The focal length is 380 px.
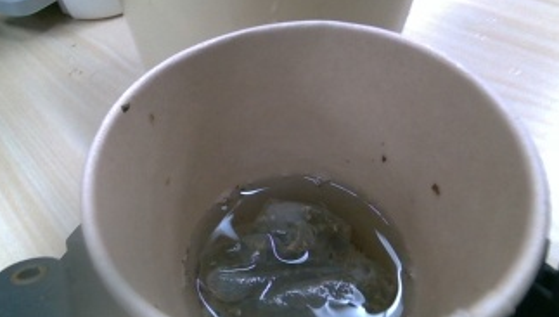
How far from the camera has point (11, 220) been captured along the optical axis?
0.544 ft

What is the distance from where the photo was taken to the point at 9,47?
264 mm

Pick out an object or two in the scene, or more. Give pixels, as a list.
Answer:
- paper cup (319, 125)

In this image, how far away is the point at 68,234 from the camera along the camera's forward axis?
0.528ft

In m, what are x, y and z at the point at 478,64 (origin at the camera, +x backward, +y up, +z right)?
(-0.241, 0.057, 0.122)

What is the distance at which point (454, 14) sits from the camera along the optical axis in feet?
0.923

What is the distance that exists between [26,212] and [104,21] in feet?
0.576

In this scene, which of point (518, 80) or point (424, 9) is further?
point (424, 9)

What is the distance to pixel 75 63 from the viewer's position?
9.79 inches

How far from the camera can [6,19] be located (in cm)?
29.2

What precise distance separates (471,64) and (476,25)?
50 mm

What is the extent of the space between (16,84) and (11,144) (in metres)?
0.060

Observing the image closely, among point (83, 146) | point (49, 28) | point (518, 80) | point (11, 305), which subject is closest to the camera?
point (11, 305)

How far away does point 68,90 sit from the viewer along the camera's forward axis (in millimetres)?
229

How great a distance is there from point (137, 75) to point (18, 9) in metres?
0.103

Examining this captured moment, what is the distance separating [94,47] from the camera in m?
0.261

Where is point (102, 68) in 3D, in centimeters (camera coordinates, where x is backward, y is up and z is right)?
(-24.4, 6.0, -11.8)

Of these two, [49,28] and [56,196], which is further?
[49,28]
